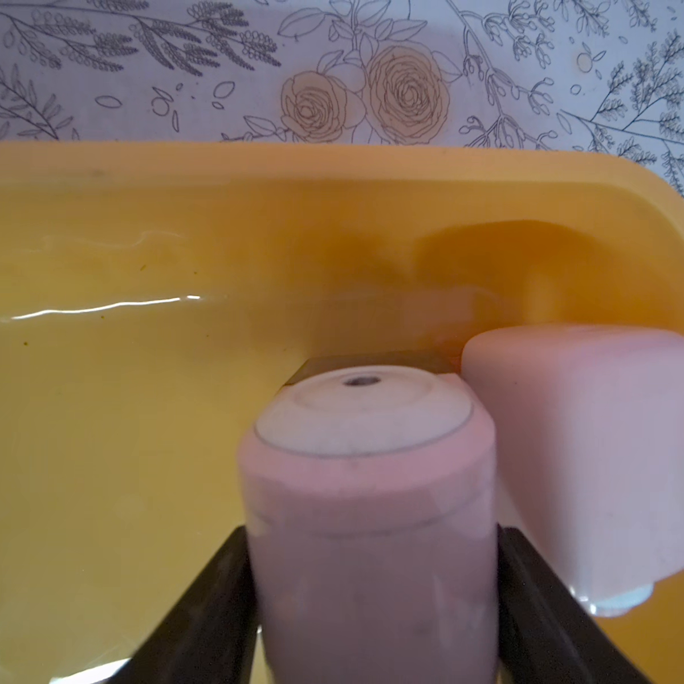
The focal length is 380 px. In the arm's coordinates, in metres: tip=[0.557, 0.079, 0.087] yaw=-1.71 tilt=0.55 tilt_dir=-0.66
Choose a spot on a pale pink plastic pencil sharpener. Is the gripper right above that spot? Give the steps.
Pale pink plastic pencil sharpener: pixel (367, 503)
Spot straight below the gripper: (324, 466)
Gap right in the picture: about -0.011 m (measured parallel to the ground, though from here the point appears right of the landing spot)
Gap up in the picture: about 0.025 m (measured parallel to the ground, though from here the point appears below the landing spot)
Picture right, in the arm's axes = (cos(yaw), sin(yaw)) = (cos(-1.71), sin(-1.71)) = (-0.139, -0.990)
Picture up, in the arm's axes = (-sin(yaw), cos(yaw)) = (0.990, -0.139)
Move = gap right * picture right + gap up * picture up = -0.011 * (-0.139, -0.990) + 0.025 * (0.990, -0.139) = (0.026, 0.007) m
Goal = tip + move = (0.557, 0.079) + (0.026, 0.007) = (0.583, 0.086) m
Distance to move = sqrt(0.026^2 + 0.007^2) = 0.027 m
Lined up (within 0.02 m)? 0.027 >= 0.02, so no
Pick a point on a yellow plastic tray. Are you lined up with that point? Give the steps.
Yellow plastic tray: pixel (184, 159)
Spot straight below the gripper: (324, 466)
Gap right in the picture: about -0.043 m
Gap up in the picture: about 0.084 m
Picture right, in the arm's axes = (cos(yaw), sin(yaw)) = (cos(-1.71), sin(-1.71)) = (-0.139, -0.990)
Picture up, in the arm's axes = (-sin(yaw), cos(yaw)) = (0.990, -0.139)
Move = gap right * picture right + gap up * picture up = -0.043 * (-0.139, -0.990) + 0.084 * (0.990, -0.139) = (0.089, 0.031) m
Goal = tip + move = (0.557, 0.079) + (0.089, 0.031) = (0.646, 0.110) m
Distance to move = sqrt(0.089^2 + 0.031^2) = 0.094 m
Lined up (within 0.02 m)? 0.094 >= 0.02, so no
